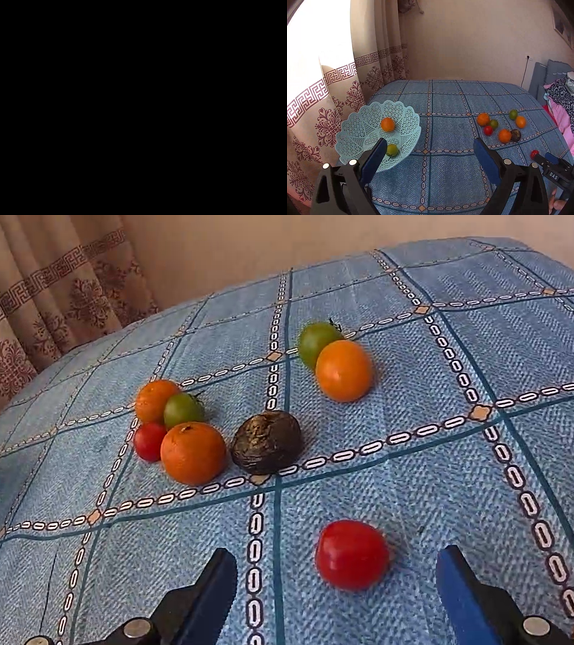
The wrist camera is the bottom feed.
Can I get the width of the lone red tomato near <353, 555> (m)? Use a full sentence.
In reality, the lone red tomato near <353, 555> is 0.030 m wide.

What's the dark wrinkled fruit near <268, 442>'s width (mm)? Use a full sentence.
The physical width of the dark wrinkled fruit near <268, 442> comes out to 41 mm.

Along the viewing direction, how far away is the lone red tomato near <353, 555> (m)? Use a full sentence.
The lone red tomato near <353, 555> appears at a camera distance of 0.136 m.

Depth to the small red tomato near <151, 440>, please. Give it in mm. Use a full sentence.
From the viewpoint of this photo, the small red tomato near <151, 440> is 230 mm away.

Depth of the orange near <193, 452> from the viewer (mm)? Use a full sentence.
The depth of the orange near <193, 452> is 196 mm.

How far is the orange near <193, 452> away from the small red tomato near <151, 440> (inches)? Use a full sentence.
The distance from the orange near <193, 452> to the small red tomato near <151, 440> is 2.3 in.

